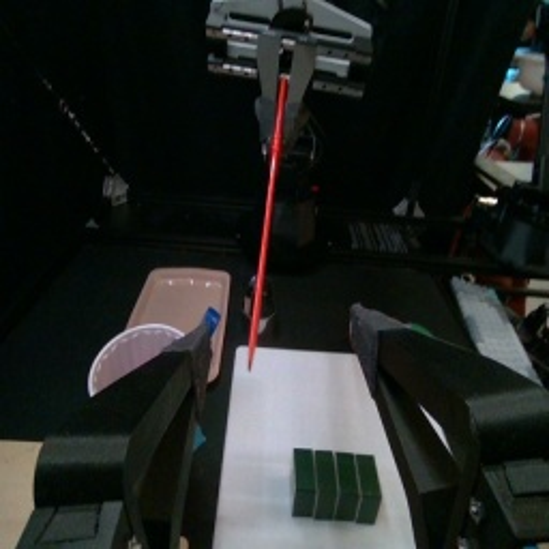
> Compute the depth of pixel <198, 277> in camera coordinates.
~634mm
